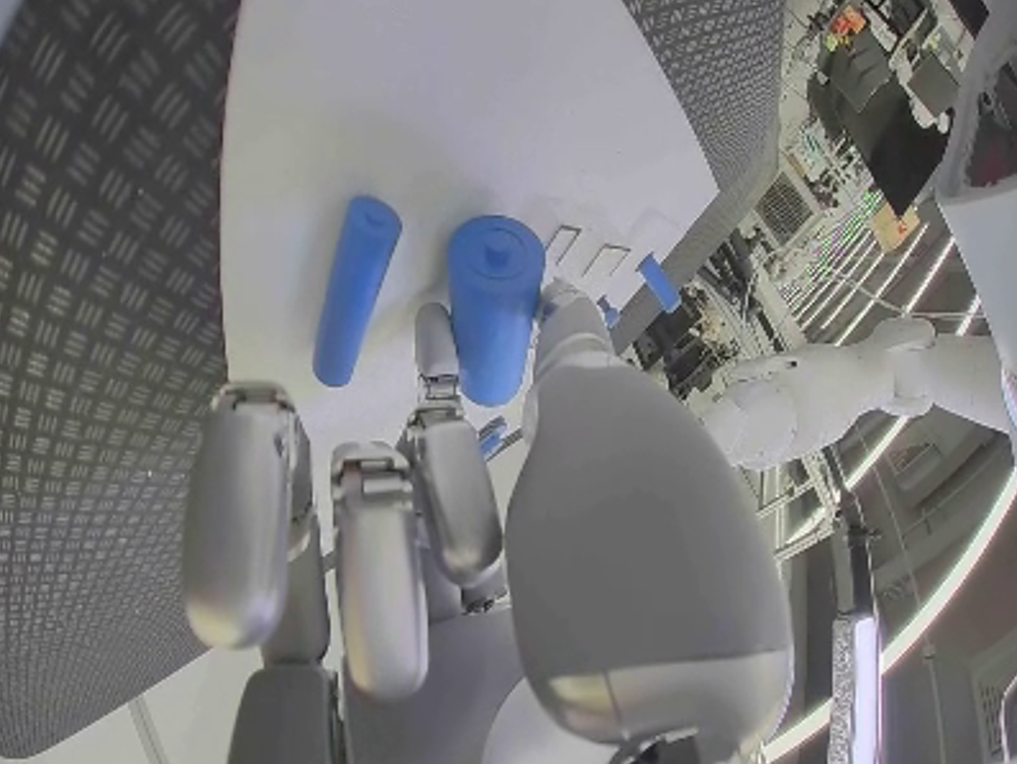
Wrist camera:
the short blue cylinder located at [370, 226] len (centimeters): 4.8
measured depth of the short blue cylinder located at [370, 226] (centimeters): 7.4
